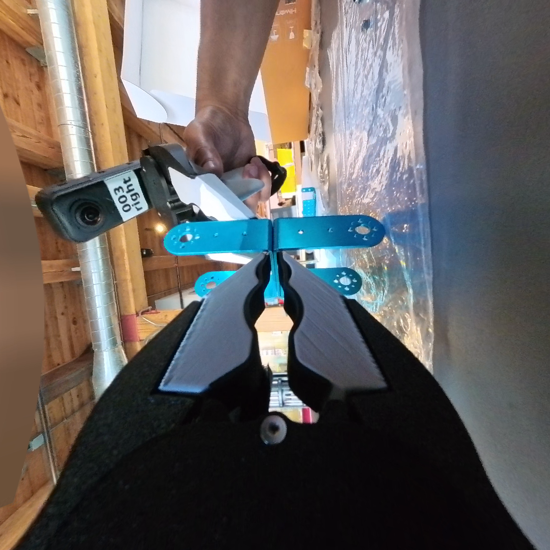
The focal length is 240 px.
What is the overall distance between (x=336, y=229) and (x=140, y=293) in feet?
11.10

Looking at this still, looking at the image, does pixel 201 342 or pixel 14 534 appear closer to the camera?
pixel 201 342

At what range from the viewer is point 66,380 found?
2350 millimetres

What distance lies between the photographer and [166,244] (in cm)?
13.5

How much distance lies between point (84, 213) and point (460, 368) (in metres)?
0.26

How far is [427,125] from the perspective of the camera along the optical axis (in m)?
0.09

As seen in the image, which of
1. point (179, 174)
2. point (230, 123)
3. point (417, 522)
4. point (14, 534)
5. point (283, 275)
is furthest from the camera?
point (14, 534)

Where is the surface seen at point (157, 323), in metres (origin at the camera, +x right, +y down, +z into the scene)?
(-1.423, 0.583, 2.883)

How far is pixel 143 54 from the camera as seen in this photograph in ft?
1.70

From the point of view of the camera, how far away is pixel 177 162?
0.17m

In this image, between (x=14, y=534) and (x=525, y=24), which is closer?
(x=525, y=24)

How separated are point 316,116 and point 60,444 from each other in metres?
3.85

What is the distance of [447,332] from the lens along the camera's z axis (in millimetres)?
85

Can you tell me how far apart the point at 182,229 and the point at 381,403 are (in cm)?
13.0

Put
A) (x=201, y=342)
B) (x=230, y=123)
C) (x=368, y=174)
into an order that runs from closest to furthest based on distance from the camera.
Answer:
(x=201, y=342) → (x=368, y=174) → (x=230, y=123)

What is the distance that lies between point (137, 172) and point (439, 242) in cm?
25.1

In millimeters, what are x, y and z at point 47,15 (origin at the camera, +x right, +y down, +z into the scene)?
(-2094, -2390, 2213)

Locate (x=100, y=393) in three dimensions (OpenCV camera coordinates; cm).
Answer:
(-183.4, 124.1, 250.4)

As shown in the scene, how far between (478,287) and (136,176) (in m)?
0.27

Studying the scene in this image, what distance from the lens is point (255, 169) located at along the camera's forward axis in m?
0.24

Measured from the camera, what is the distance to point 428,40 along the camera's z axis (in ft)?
0.28

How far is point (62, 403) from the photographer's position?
2626mm

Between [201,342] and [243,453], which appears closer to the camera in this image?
[243,453]
